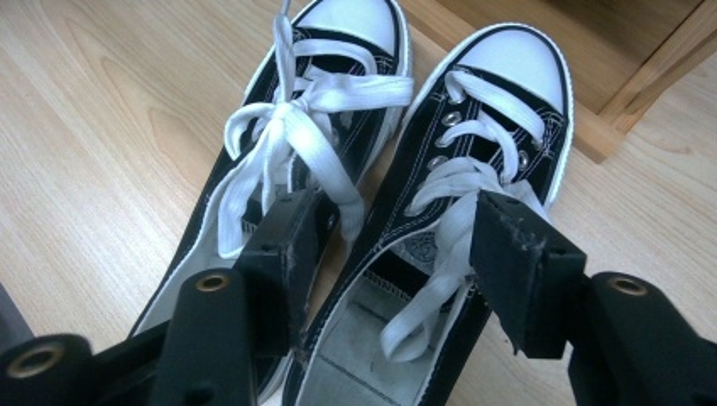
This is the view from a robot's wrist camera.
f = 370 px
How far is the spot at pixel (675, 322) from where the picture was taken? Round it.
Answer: Somewhere near 6 cm.
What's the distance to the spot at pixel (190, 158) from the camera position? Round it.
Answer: 23 cm.
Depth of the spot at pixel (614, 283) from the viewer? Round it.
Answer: Approximately 7 cm.
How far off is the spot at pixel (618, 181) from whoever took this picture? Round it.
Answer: I'd estimate 22 cm.
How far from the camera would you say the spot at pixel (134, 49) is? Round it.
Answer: About 26 cm.
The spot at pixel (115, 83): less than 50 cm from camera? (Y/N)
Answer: Y
